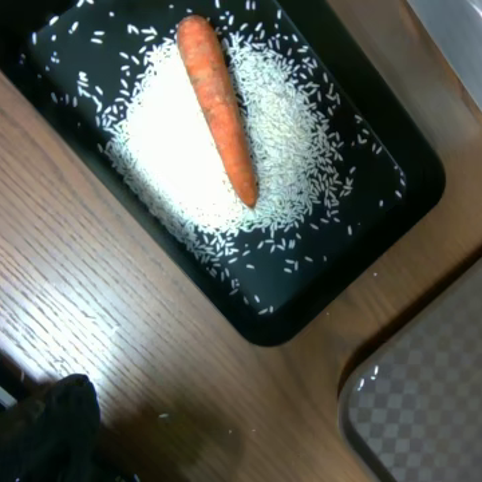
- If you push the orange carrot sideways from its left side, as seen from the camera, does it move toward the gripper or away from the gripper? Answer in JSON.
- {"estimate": "toward the gripper"}
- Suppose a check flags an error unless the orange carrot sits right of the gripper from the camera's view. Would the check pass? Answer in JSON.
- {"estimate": "no"}
